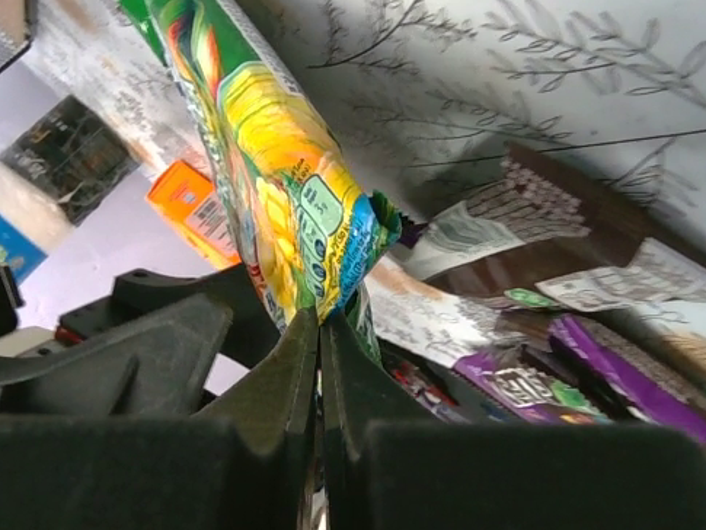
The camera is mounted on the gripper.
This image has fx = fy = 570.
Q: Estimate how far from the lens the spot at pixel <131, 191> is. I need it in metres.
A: Around 0.729 metres.
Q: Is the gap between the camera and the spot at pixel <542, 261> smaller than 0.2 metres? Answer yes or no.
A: Yes.
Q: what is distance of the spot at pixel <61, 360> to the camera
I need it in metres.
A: Around 0.188 metres.
